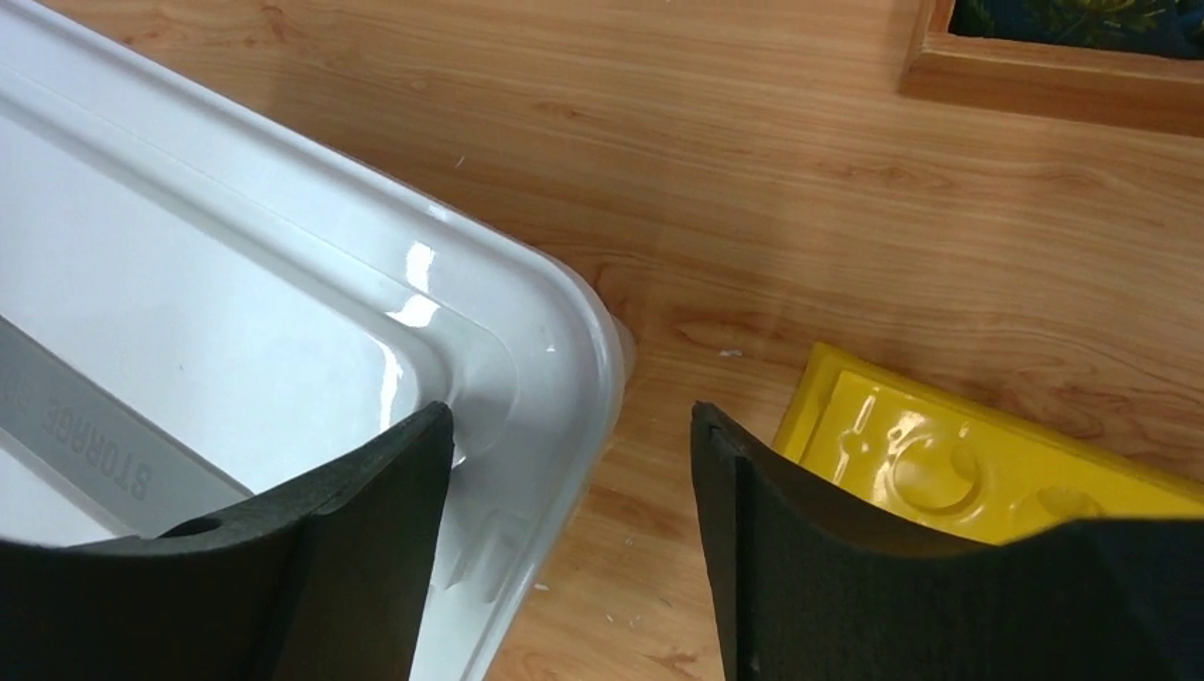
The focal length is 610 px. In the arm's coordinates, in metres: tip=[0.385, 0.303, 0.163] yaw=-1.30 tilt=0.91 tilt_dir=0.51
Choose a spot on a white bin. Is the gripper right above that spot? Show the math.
White bin: at (264, 291)
Spot straight below the gripper: (571, 416)
Error right in the image ≈ -0.080 m
Error up in the image ≈ 0.032 m
Image right, in the arm's axes = (cos(yaw), sin(yaw)) = (cos(-1.30), sin(-1.30)) = (0.267, -0.964)
Image up, in the arm's axes = (-sin(yaw), cos(yaw)) = (0.964, 0.267)
Move = error right · image right + error up · image up = -0.080 · (0.267, -0.964) + 0.032 · (0.964, 0.267) = (0.009, 0.086) m
Goal = tip + move = (0.385, 0.303) + (0.009, 0.086) = (0.394, 0.389) m
Length of the move = √(0.009² + 0.086²) = 0.086 m
Lined up (within 0.02 m)? 0.086 ≥ 0.02, so no
